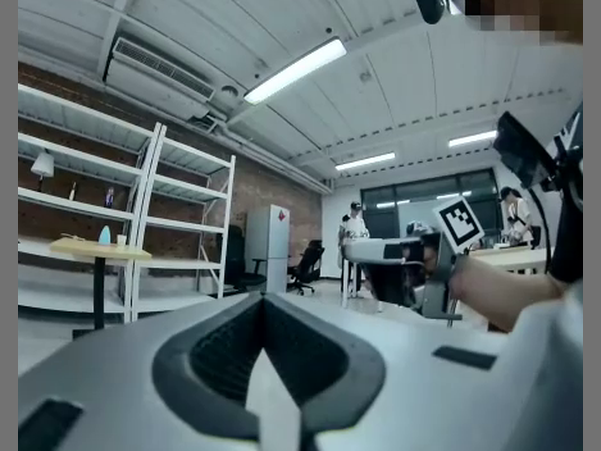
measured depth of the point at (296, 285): 3.73 meters
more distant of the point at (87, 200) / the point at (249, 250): The point at (249, 250)
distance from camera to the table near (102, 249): 0.79 meters
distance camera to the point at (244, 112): 2.33 meters
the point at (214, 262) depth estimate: 2.72 meters
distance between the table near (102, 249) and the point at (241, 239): 2.04 meters
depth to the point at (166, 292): 1.94 meters
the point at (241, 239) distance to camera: 2.81 meters
